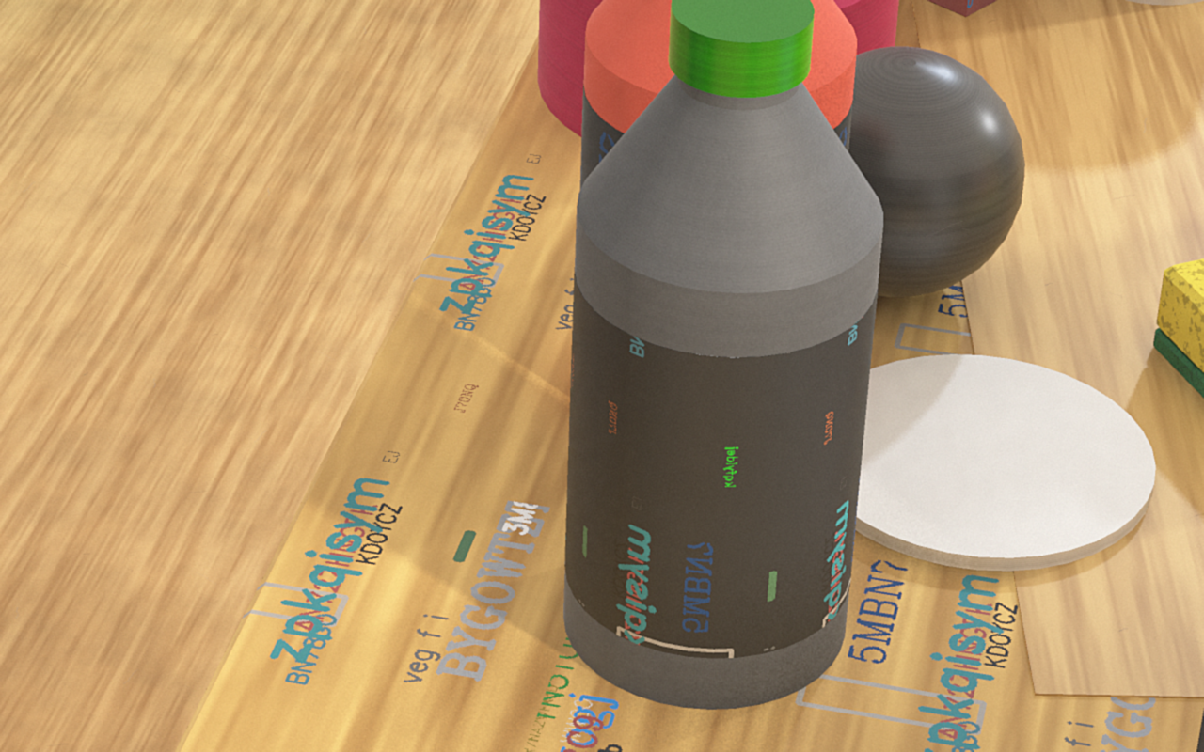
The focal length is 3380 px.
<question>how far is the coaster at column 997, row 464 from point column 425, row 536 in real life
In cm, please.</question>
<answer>14.4 cm</answer>
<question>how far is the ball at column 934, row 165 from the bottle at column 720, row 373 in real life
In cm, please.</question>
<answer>17.3 cm</answer>
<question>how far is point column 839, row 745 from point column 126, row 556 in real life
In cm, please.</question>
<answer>133.0 cm</answer>
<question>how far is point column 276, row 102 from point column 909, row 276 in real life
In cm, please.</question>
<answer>166.1 cm</answer>
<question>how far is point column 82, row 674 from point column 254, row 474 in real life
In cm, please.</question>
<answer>21.7 cm</answer>
